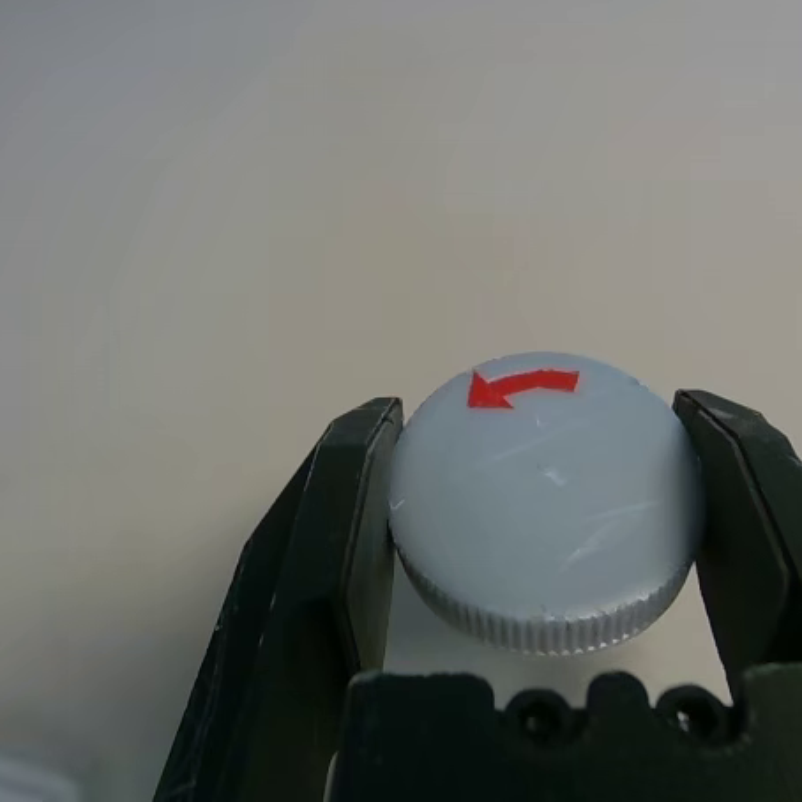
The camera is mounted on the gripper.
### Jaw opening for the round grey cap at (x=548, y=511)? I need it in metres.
Something like 0.046 metres.

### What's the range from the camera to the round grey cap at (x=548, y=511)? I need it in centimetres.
The depth is 10.0 centimetres.

